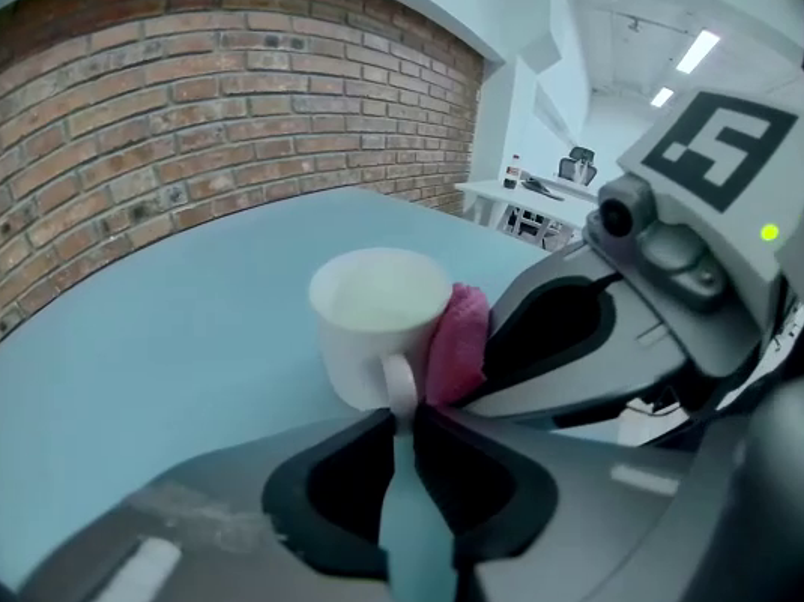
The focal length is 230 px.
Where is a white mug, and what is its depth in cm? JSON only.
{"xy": [364, 335], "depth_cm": 11.1}
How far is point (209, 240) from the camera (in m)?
0.375
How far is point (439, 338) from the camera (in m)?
0.112
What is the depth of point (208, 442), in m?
0.120
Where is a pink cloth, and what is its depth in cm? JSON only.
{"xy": [454, 371], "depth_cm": 10.4}
